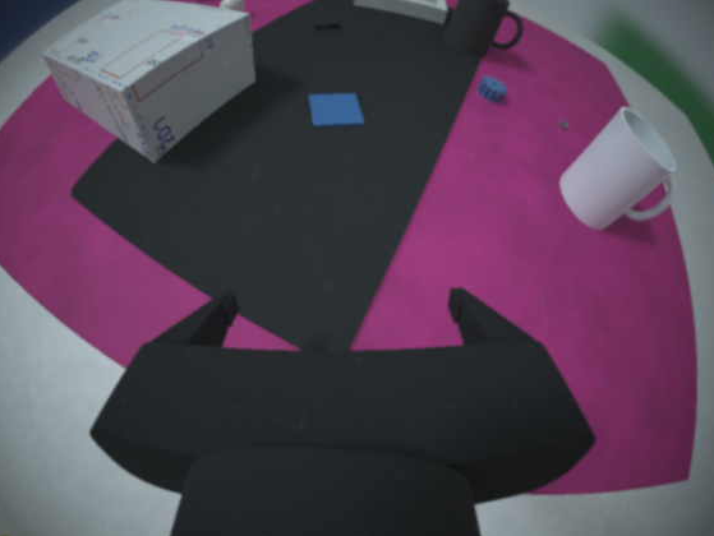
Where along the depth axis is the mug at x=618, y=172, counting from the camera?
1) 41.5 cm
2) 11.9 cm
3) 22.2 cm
3)
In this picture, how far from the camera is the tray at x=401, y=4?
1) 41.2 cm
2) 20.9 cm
1)
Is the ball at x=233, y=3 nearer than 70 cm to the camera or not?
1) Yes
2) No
1)
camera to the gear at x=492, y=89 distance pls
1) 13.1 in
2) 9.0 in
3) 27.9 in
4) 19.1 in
1)
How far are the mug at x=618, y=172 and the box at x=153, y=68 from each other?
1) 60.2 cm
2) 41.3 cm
2)
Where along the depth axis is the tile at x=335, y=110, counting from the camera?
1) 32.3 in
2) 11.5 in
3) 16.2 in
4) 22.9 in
2)
